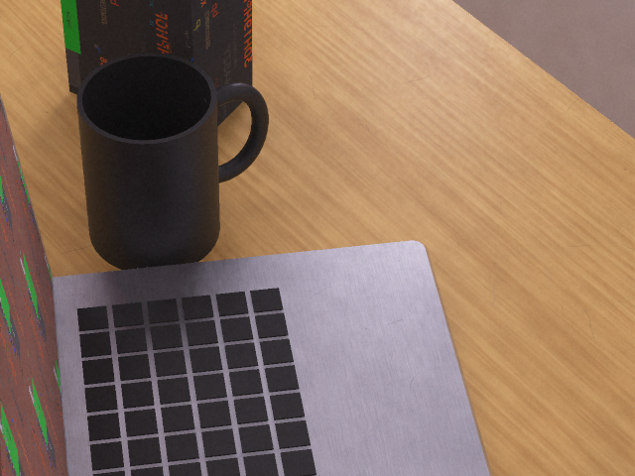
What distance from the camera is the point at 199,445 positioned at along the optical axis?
3.054ft

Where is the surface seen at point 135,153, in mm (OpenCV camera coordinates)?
(-96, -45, 966)

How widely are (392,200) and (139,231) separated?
160 millimetres

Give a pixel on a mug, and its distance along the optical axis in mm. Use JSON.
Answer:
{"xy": [159, 178], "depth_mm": 980}

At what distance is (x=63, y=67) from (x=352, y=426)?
0.348 metres

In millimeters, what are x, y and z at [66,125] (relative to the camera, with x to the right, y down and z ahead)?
(-153, -69, 1120)

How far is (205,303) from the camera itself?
0.999 m

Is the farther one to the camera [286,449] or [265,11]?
[265,11]

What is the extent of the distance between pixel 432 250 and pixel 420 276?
1.39 inches

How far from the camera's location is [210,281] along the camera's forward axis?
3.323 feet

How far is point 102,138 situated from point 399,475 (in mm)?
236

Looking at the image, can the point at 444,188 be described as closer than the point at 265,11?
Yes

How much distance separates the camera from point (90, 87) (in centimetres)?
100.1

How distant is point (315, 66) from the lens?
1164 mm

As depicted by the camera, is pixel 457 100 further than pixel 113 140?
Yes

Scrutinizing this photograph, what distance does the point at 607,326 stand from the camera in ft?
3.316

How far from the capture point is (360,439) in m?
0.936

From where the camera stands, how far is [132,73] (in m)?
1.019
